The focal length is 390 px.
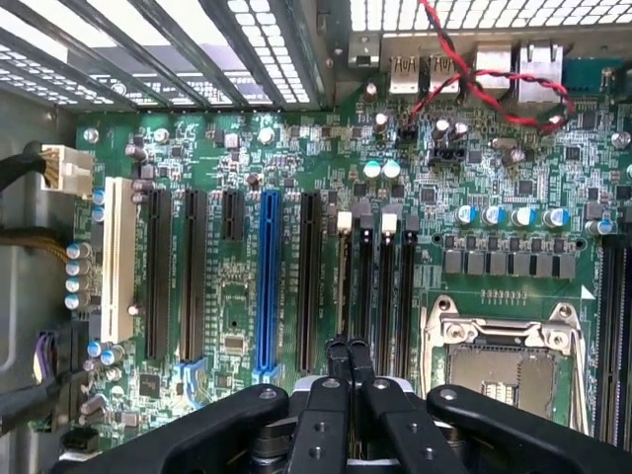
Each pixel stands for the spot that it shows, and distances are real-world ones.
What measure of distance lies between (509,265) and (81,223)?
0.227m

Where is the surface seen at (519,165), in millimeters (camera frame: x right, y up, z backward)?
(99, 37, -186)

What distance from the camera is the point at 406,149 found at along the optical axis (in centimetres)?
19.3

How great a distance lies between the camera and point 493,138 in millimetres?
188

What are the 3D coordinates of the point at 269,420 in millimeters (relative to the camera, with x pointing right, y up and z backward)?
(-11, -44, -96)

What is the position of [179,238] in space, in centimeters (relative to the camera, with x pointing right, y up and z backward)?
(-7.3, 0.2, -20.9)

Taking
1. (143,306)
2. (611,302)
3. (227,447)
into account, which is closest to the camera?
(227,447)

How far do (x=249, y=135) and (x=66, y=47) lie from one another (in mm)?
86

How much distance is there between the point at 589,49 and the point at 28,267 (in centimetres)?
28.2

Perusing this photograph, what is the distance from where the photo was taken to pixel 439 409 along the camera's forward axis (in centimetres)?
9.7

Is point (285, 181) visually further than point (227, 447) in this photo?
Yes

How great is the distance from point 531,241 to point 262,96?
14.7 cm

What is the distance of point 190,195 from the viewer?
0.198 meters

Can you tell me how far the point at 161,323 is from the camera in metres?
0.206

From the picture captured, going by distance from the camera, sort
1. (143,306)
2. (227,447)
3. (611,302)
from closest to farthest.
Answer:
(227,447) < (611,302) < (143,306)

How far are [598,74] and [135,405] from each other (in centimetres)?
28.7

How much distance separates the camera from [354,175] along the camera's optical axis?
0.196 m

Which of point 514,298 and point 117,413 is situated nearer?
point 514,298

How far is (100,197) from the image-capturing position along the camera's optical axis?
0.206 meters

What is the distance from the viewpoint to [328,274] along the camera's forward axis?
7.83 inches

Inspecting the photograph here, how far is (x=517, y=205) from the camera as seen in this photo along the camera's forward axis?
0.187 m

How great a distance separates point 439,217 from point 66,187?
18.9cm

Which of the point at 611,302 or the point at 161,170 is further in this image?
the point at 161,170
